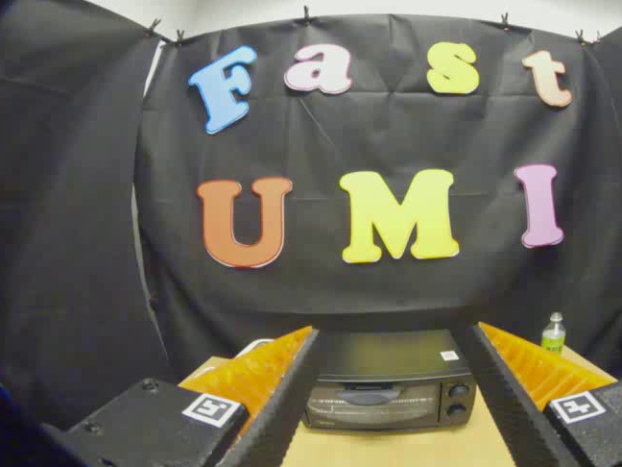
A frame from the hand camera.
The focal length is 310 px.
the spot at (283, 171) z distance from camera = 99 centimeters
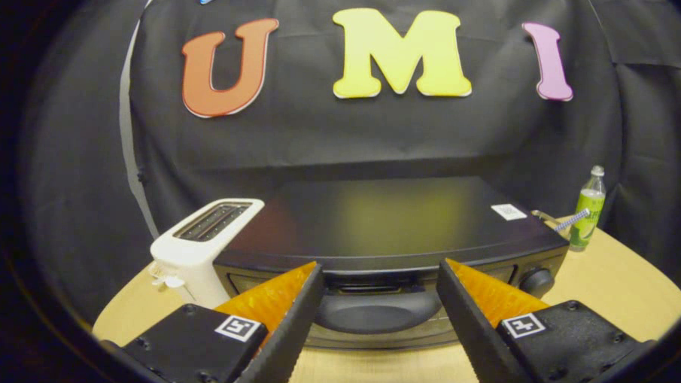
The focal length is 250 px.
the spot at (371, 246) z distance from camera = 20 centimeters
